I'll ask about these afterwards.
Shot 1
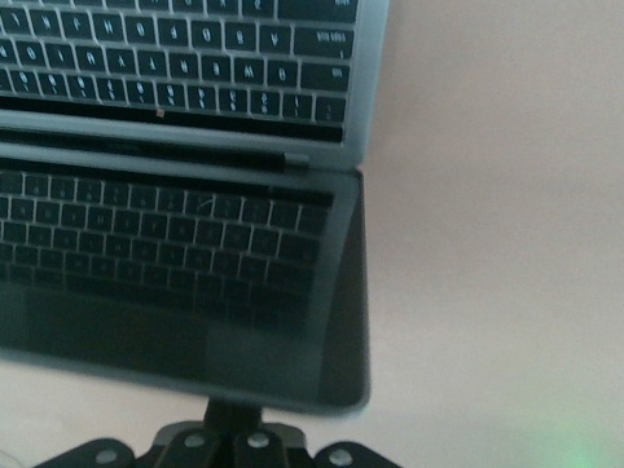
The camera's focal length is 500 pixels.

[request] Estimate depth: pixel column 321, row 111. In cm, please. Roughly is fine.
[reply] 29 centimetres
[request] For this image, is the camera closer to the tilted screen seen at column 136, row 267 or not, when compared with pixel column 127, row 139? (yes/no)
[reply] Yes
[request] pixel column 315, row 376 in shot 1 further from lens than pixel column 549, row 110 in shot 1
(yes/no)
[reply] No
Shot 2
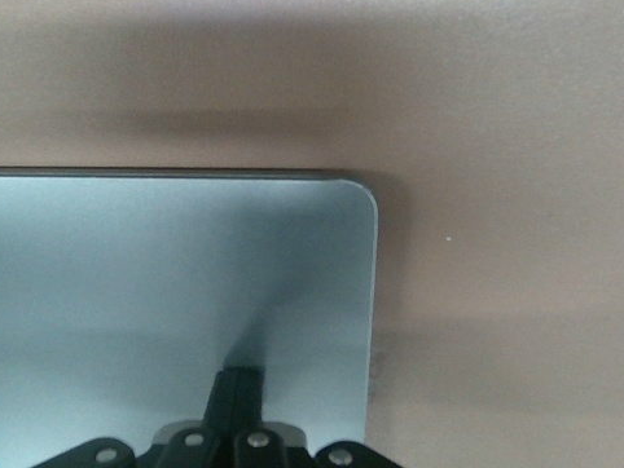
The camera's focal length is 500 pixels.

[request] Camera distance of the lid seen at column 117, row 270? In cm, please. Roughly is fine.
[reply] 15 centimetres
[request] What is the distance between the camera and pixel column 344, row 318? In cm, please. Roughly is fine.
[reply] 15 centimetres
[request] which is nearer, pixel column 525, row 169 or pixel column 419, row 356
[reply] Pixel column 525, row 169
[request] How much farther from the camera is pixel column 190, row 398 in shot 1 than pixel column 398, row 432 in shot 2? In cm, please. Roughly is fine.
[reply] 31 centimetres
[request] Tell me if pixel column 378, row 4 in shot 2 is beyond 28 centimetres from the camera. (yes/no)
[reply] No
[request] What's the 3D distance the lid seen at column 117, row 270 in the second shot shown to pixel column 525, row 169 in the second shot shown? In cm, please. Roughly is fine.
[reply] 12 centimetres
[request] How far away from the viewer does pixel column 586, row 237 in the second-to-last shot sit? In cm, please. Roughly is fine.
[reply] 33 centimetres
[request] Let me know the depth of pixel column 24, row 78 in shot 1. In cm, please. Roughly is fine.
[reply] 29 centimetres
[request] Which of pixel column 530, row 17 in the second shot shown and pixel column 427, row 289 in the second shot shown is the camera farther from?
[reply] Pixel column 427, row 289 in the second shot shown
